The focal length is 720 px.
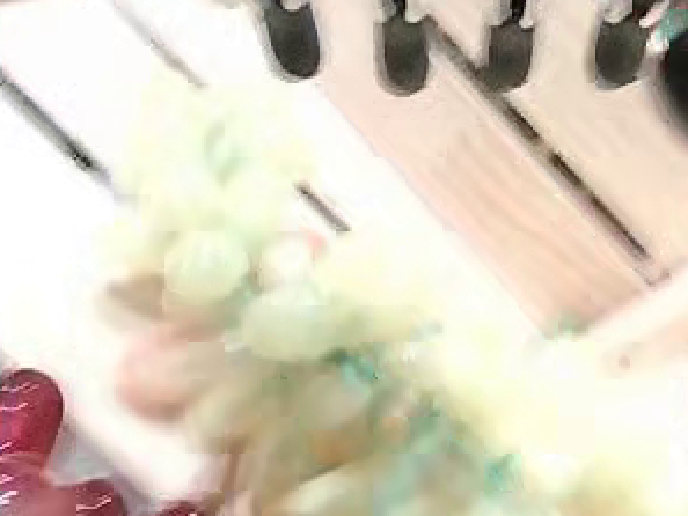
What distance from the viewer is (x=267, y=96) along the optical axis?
12.52 inches

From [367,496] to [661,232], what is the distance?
224 millimetres

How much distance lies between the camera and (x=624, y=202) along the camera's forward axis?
33.4 centimetres

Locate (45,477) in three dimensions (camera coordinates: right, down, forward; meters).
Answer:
(-0.049, 0.037, 0.134)

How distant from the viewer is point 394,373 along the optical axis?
7.88 inches

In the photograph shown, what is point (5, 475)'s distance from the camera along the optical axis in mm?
130

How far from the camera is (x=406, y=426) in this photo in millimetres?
191

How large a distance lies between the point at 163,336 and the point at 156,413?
2.1 cm

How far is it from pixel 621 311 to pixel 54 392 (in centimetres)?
27.2

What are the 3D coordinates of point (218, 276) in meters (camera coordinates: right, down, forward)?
(-0.033, 0.005, 0.207)

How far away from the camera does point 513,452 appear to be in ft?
0.62

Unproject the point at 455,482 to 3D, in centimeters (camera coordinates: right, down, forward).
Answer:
(2.8, 5.6, 18.0)

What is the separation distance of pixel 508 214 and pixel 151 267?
202 millimetres

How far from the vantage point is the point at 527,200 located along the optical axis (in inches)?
14.11

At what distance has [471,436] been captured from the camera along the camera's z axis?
7.53 inches

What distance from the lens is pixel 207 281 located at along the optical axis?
8.12 inches
